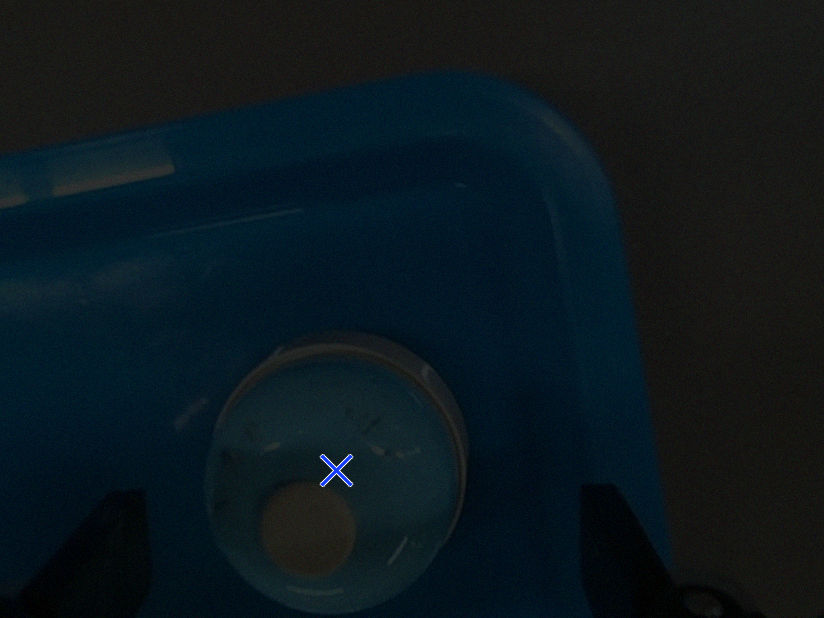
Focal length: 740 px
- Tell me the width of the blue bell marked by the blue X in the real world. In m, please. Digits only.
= 0.060
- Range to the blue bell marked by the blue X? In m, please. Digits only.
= 0.153
